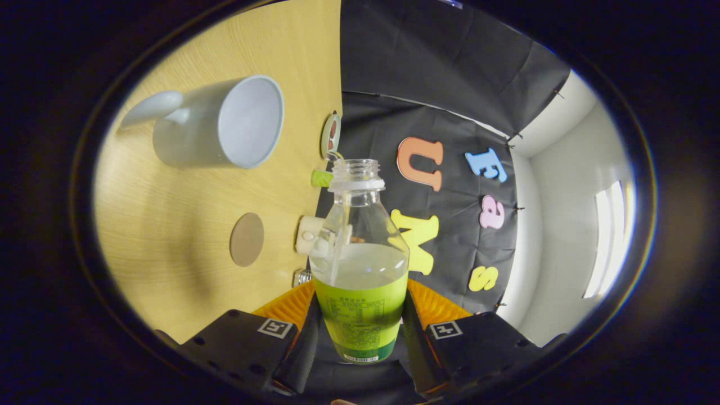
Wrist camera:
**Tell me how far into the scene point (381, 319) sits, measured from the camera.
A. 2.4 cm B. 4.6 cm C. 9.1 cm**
C.

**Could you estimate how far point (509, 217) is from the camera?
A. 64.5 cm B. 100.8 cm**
B.

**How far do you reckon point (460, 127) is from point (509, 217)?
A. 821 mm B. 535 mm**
A.

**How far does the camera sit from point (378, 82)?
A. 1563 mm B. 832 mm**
B.

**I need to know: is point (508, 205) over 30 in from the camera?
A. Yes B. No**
A.

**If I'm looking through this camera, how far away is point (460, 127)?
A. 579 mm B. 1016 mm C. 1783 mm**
B.

